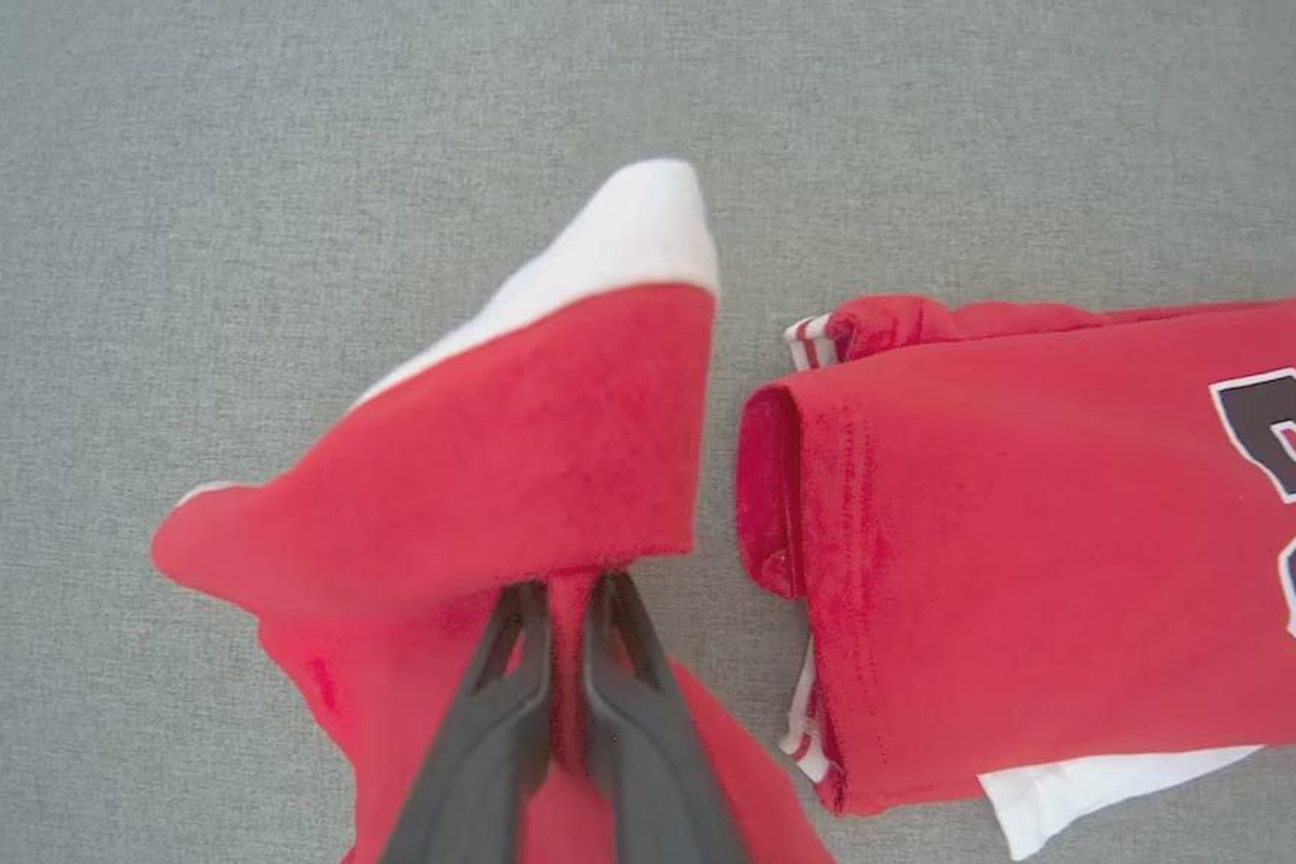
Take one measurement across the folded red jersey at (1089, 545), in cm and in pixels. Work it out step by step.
Real size ≈ 15.4 cm
Edges: (1036, 303), (1144, 791)
Size in the image = √((1144 - 1036)² + (791 - 303)²) = 500 px
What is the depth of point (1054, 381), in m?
0.206
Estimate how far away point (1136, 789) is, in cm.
21.8
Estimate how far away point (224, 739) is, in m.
0.246
